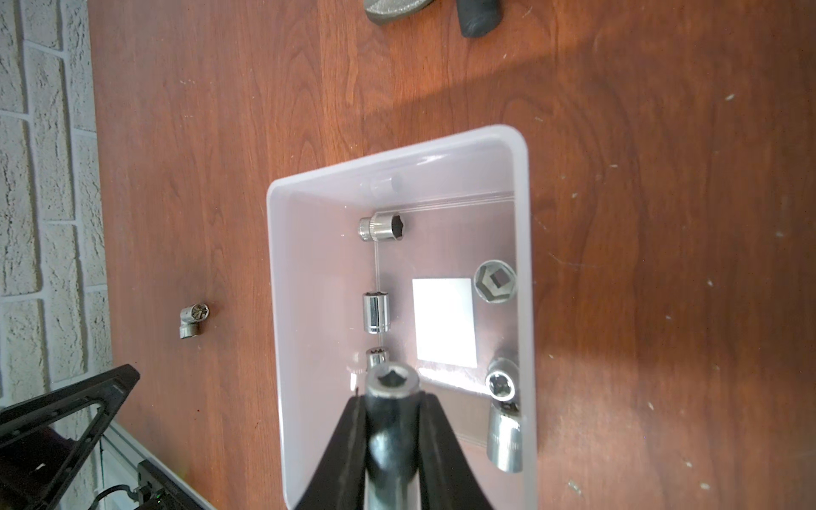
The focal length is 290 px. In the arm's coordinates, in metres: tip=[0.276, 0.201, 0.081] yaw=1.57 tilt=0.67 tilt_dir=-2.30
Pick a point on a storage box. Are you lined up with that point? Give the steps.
Storage box: at (309, 273)
Spot straight below the gripper: (463, 346)
Offset right in the image ≈ -0.064 m
Offset up in the image ≈ 0.038 m
Image right, in the arm's axes = (cos(yaw), sin(yaw)) = (cos(1.57), sin(1.57)) = (0.001, 1.000)
Image up, in the arm's axes = (-sin(yaw), cos(yaw)) = (-1.000, 0.001)
Move = offset right × image right + offset up × image up = -0.064 × (0.001, 1.000) + 0.038 × (-1.000, 0.001) = (-0.038, -0.064) m
New position = tip + move = (0.276, 0.201) + (-0.038, -0.064) = (0.238, 0.137) m
Distance to move = √((-0.038)² + (-0.064)²) = 0.074 m
Lined up (within 0.02 m)? 0.074 ≥ 0.02, so no
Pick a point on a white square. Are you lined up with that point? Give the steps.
White square: at (445, 324)
Spot straight below the gripper: (463, 346)
Offset right in the image ≈ -0.010 m
Offset up in the image ≈ 0.010 m
Image right, in the arm's axes = (cos(yaw), sin(yaw)) = (cos(1.57), sin(1.57)) = (0.001, 1.000)
Image up, in the arm's axes = (-sin(yaw), cos(yaw)) = (-1.000, 0.001)
Move = offset right × image right + offset up × image up = -0.010 × (0.001, 1.000) + 0.010 × (-1.000, 0.001) = (-0.010, -0.010) m
New position = tip + move = (0.276, 0.201) + (-0.010, -0.010) = (0.266, 0.191) m
Distance to move = √((-0.010)² + (-0.010)²) = 0.014 m
Lined up (within 0.02 m)? 0.014 < 0.02, so yes
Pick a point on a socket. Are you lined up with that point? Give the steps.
Socket: at (392, 383)
Spot straight below the gripper: (463, 346)
Offset right in the image ≈ 0.007 m, after correcting for the viewing angle (in raw pixels, the point is left of the landing spot)
Offset up in the image ≈ 0.017 m, after correcting for the viewing angle (in raw pixels, the point is below the landing spot)
Image right, in the arm's axes = (cos(yaw), sin(yaw)) = (cos(1.57), sin(1.57)) = (0.001, 1.000)
Image up, in the arm's axes = (-sin(yaw), cos(yaw)) = (-1.000, 0.001)
Move = offset right × image right + offset up × image up = 0.007 × (0.001, 1.000) + 0.017 × (-1.000, 0.001) = (-0.017, 0.007) m
New position = tip + move = (0.276, 0.201) + (-0.017, 0.007) = (0.259, 0.208) m
Distance to move = √((-0.017)² + 0.007²) = 0.018 m
Lined up (within 0.02 m)? 0.018 < 0.02, so yes
